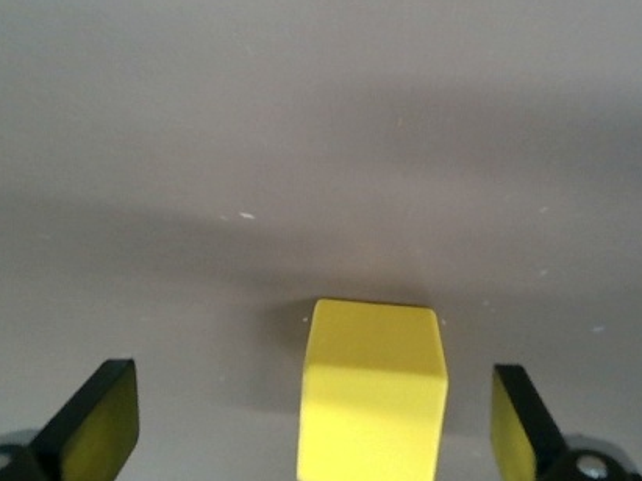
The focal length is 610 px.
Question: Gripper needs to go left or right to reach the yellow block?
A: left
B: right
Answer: B

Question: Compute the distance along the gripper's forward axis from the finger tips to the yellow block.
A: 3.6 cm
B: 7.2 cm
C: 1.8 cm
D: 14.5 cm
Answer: A

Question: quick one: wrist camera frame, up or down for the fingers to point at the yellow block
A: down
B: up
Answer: A

